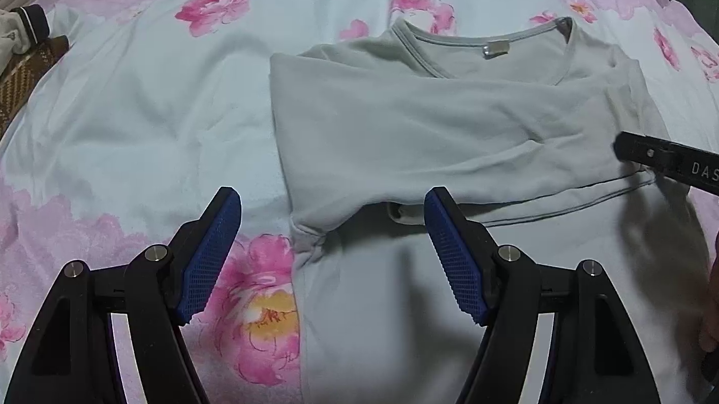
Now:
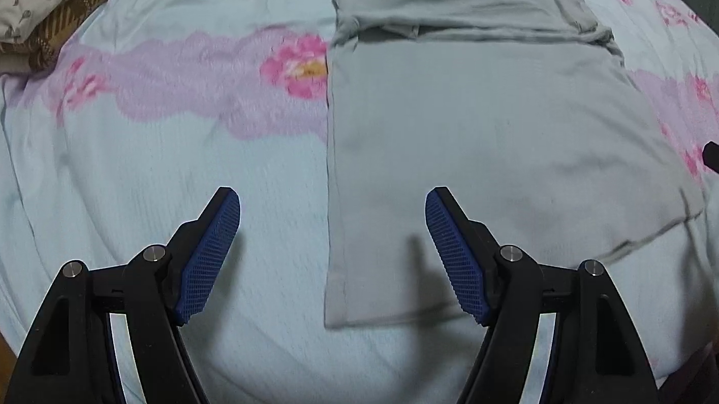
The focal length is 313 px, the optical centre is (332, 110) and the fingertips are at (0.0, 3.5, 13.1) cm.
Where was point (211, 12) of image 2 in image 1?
[127, 162]
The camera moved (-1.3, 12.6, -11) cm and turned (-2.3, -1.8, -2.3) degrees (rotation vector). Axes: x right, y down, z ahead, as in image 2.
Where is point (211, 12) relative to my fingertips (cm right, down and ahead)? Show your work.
Match in image 1: (127, 162)
Lens distortion: too large to triangulate
Depth ~ 29.1 cm
Right of the camera ~ -12.3 cm
Down from the camera ~ -9.9 cm
Offset = (right, down, depth) - fingertips = (-12.3, -9.9, 29.1) - (0.0, 3.5, 13.1) = (-12.3, -13.4, 16.0) cm
Between the fingers? no
